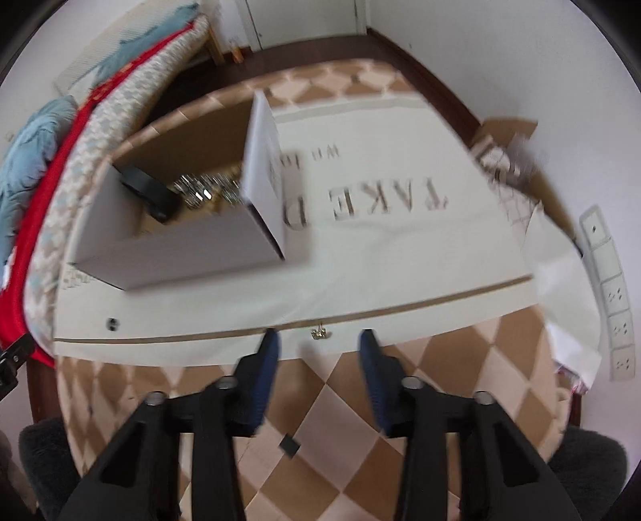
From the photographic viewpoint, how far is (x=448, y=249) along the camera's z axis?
166 millimetres

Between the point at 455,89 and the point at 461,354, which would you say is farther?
the point at 455,89

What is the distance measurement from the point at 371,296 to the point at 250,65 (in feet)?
6.078

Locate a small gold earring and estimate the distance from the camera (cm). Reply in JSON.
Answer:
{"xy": [319, 333], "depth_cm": 15.9}

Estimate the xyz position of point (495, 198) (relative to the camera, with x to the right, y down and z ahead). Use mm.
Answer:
(162, -68, 177)

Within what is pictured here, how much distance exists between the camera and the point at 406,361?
0.145 m

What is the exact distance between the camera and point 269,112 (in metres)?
0.168

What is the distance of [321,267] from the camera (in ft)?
0.569

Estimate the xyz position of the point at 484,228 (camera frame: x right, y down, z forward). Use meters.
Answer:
(0.136, -0.036, 0.168)

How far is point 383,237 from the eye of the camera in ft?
0.575

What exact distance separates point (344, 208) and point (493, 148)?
1.702ft

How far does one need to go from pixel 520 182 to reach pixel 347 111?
23.24 inches

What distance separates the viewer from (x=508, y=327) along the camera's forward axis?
140mm

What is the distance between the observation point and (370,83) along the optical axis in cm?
25.1

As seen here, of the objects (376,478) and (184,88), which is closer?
(376,478)

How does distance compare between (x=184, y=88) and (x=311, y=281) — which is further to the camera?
(x=184, y=88)

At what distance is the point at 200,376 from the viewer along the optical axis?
15.7 cm

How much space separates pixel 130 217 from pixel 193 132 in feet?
0.385
